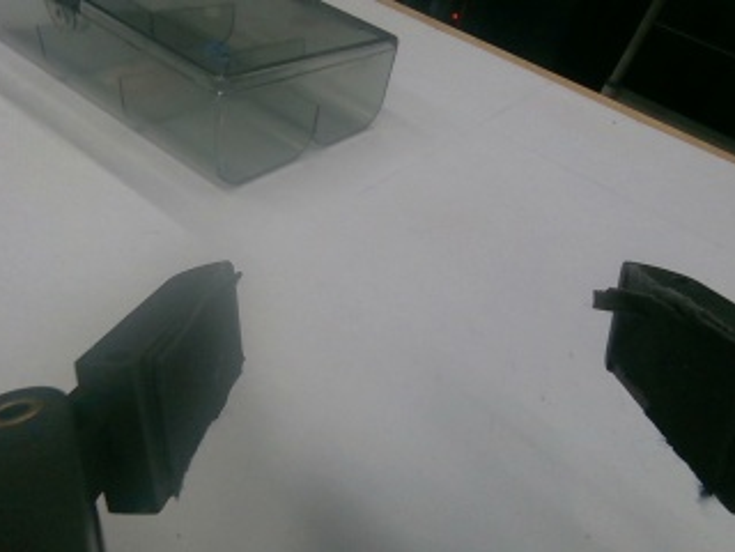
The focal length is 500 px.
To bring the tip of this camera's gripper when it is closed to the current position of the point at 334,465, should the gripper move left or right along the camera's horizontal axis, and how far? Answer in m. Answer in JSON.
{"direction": "left", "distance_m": 0.022}

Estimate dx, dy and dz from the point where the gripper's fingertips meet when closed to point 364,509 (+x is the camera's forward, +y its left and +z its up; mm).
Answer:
(17, 14, -52)

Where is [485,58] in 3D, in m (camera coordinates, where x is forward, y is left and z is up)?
(0.431, -0.104, 0.190)

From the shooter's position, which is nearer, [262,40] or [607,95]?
[262,40]

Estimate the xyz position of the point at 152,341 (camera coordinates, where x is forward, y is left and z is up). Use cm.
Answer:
(7.1, 3.0, -0.9)

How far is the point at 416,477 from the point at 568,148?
0.869 ft

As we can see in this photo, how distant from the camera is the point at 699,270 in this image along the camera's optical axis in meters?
0.253

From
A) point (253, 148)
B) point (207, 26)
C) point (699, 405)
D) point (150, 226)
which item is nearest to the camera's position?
point (699, 405)

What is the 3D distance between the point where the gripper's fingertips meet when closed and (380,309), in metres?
0.071

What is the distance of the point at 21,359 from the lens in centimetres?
14.0

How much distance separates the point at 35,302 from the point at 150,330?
4.14 inches

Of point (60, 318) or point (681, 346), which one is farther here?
point (60, 318)

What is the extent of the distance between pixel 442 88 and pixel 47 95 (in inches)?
9.46

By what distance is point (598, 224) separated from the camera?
0.263 m

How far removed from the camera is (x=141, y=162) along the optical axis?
0.709 ft

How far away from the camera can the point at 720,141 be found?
4.567 ft

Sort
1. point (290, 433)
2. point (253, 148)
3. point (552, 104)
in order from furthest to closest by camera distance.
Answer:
1. point (552, 104)
2. point (253, 148)
3. point (290, 433)

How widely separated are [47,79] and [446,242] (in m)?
0.211

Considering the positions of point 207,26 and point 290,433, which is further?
point 207,26

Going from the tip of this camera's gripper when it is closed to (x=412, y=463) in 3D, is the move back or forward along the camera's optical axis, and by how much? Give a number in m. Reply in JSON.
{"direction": "forward", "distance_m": 0.029}

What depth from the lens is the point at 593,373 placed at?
18.1 centimetres

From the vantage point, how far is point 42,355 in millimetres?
142

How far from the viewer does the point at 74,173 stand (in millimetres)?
202

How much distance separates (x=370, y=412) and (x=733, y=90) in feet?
5.406

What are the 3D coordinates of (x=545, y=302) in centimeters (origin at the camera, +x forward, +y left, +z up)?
(20.6, -7.5, -1.1)

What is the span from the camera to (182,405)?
0.252 ft

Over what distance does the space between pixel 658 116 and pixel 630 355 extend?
1681mm
